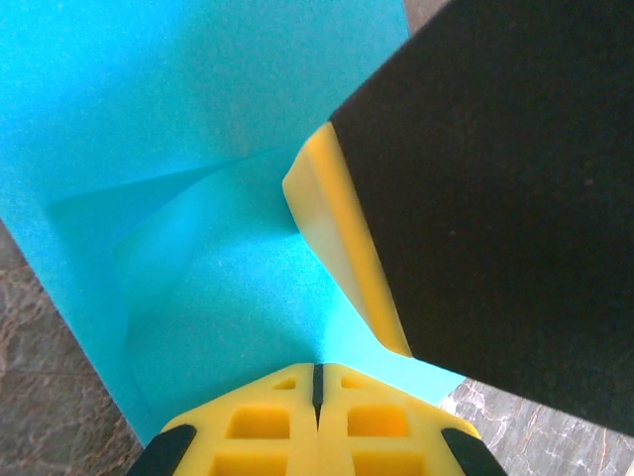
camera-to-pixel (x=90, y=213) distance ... 64 mm.
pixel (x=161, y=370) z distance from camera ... 74 mm.
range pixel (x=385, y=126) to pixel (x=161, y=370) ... 62 mm.
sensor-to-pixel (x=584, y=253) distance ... 37 mm.
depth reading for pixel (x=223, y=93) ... 74 mm.
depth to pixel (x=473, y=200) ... 41 mm.
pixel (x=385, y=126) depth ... 42 mm.
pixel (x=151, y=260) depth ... 70 mm.
